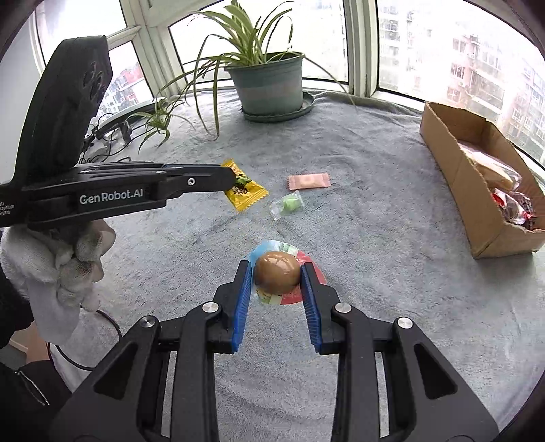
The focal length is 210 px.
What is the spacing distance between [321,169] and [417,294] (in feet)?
0.612

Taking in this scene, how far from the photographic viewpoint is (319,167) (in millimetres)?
263

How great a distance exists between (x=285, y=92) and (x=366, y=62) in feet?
0.628

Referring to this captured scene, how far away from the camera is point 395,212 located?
20.1 centimetres

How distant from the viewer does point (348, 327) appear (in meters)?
0.066

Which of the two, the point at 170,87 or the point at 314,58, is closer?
the point at 314,58

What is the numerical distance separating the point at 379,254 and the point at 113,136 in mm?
785

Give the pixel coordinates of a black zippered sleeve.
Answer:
(24, 390)

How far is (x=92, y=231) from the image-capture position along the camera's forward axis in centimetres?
10.9

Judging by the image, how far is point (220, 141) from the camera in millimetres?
351

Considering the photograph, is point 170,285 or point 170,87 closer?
point 170,285

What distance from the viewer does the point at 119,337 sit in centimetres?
15.4

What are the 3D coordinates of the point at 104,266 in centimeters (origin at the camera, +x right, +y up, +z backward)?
(-23.9, -7.3, -21.8)

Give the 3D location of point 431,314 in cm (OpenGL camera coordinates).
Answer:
(13.7, -8.6, -12.8)

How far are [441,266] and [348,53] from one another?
1.382 ft

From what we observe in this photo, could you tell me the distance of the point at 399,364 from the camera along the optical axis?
0.047 m

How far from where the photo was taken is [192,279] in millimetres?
192

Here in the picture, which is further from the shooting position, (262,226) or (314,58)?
(314,58)
